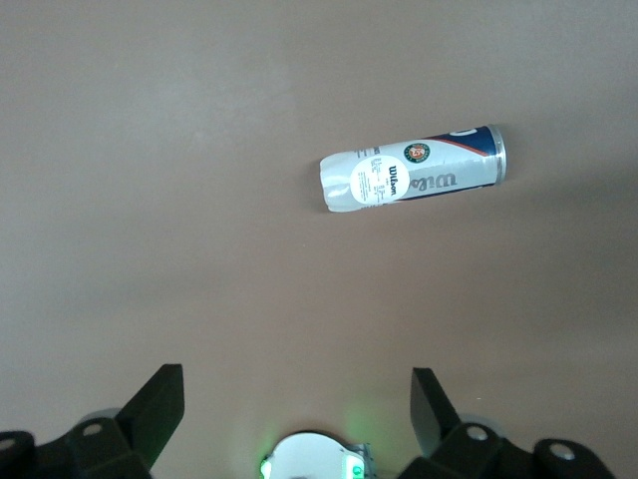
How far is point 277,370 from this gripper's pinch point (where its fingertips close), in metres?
0.509

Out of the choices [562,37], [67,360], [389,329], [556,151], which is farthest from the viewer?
[67,360]

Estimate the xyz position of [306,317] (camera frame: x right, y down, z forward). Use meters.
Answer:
(-0.025, 0.116, 0.609)

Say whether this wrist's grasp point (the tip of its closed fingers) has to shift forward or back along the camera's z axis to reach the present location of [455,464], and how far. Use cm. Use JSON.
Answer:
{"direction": "back", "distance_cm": 7.6}

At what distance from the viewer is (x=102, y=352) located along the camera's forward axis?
664 millimetres

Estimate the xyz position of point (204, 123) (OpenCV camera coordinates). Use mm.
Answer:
(-160, -164, 524)

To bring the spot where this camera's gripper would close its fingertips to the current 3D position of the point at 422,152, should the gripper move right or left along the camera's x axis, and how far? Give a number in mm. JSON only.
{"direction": "right", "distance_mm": 128}

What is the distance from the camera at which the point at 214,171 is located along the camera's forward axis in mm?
545

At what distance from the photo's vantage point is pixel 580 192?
0.515 m

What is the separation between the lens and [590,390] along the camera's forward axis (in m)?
0.611

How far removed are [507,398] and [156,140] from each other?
674 mm

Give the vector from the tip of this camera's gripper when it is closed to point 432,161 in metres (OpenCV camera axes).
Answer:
(0.138, -0.158, 0.284)

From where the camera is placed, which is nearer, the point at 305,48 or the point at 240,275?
the point at 305,48

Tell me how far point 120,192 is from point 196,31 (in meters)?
0.251

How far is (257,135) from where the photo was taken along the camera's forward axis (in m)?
0.524

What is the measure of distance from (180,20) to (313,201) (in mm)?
285

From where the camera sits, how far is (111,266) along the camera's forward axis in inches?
23.94

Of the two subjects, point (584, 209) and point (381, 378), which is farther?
point (381, 378)

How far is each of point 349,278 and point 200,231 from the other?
0.233 metres

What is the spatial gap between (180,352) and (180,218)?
0.238 meters

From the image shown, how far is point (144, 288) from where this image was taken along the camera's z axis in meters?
0.616

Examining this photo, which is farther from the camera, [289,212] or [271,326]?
[271,326]

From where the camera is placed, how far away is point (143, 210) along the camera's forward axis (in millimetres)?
572

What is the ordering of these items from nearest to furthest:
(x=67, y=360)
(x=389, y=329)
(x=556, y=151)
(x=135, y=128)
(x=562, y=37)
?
(x=562, y=37) < (x=556, y=151) < (x=135, y=128) < (x=389, y=329) < (x=67, y=360)

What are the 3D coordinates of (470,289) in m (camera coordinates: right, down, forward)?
(0.219, 0.068, 0.572)

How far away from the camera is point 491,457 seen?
95mm

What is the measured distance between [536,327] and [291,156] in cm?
44.7
